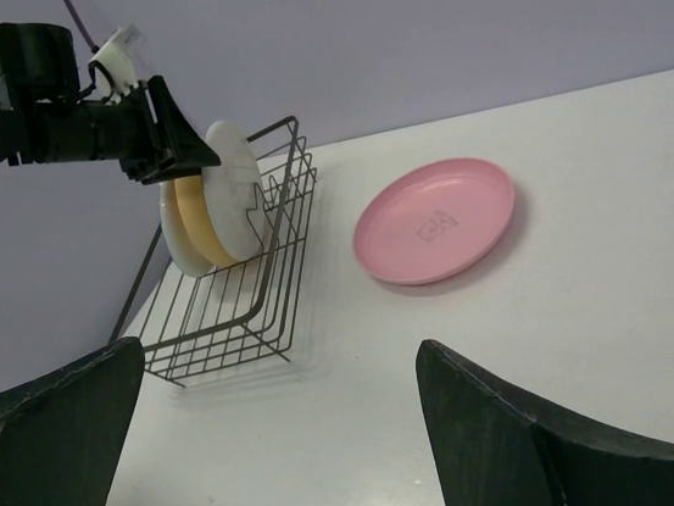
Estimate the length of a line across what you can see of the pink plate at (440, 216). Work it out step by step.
Actual size: about 19.7 cm
Edge pixels: (357, 260), (511, 183)
Apparent size = sqrt((511 - 357)^2 + (260 - 183)^2) = 172 px
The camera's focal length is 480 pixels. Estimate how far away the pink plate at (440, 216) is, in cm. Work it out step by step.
Depth = focal length * actual size / apparent size = 480 * 19.7 / 172 = 55.0 cm
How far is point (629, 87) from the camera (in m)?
0.555
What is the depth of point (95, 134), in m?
0.475
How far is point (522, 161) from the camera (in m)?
0.575
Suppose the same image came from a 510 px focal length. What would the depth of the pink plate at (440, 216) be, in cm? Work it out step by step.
Depth = focal length * actual size / apparent size = 510 * 19.7 / 172 = 58.4 cm
